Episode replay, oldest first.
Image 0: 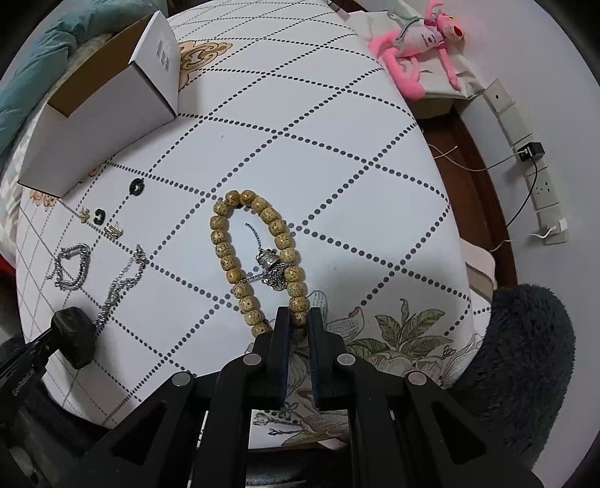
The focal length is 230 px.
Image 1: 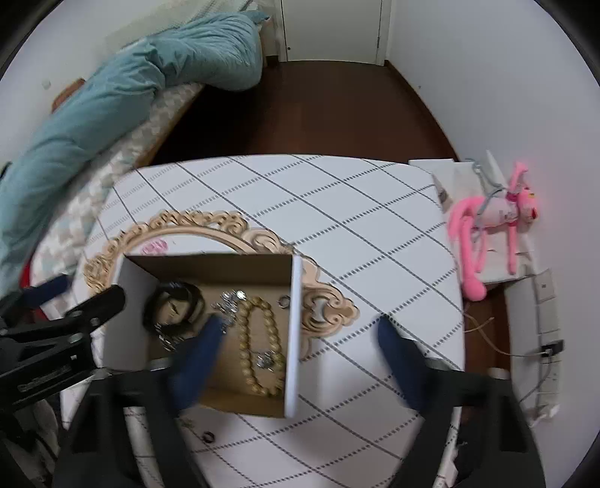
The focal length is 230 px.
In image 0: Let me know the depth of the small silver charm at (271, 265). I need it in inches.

5.2 inches

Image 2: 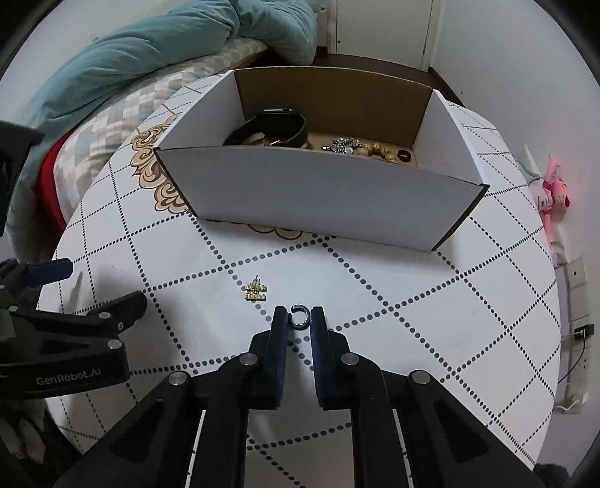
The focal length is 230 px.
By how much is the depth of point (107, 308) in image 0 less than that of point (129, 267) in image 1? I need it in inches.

2.2 inches

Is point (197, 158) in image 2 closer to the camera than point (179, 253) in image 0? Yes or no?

yes

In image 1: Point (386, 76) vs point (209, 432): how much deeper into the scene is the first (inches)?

46.4 inches

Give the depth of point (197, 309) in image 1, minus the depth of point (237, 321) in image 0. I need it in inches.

3.7 inches

